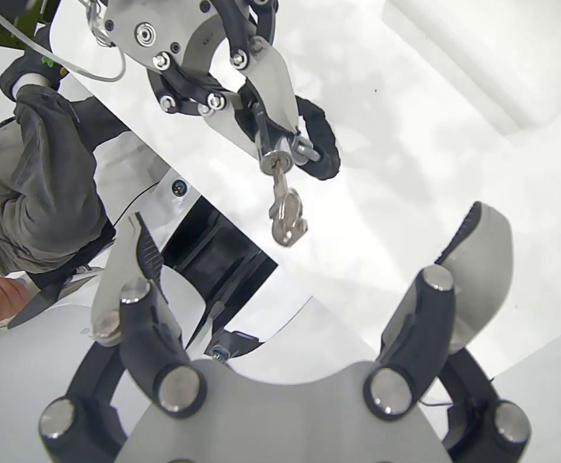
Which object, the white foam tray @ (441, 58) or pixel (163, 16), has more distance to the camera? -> The farther one is the white foam tray @ (441, 58).
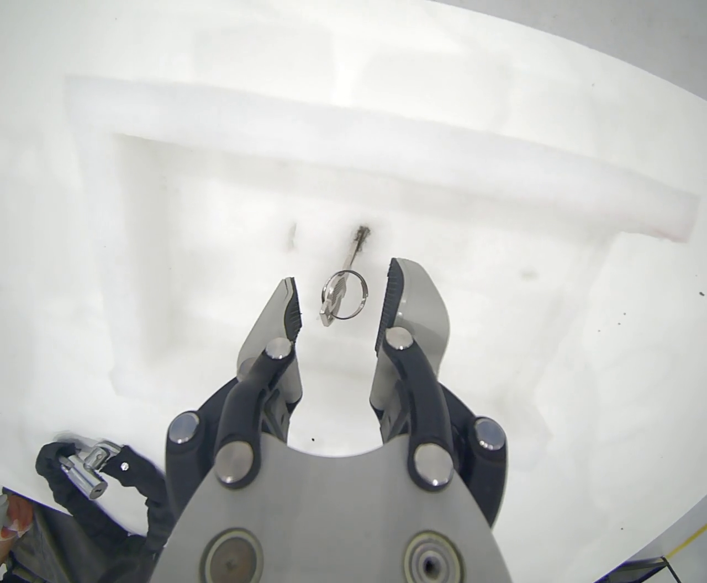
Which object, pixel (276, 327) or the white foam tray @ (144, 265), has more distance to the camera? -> The farther one is the white foam tray @ (144, 265).
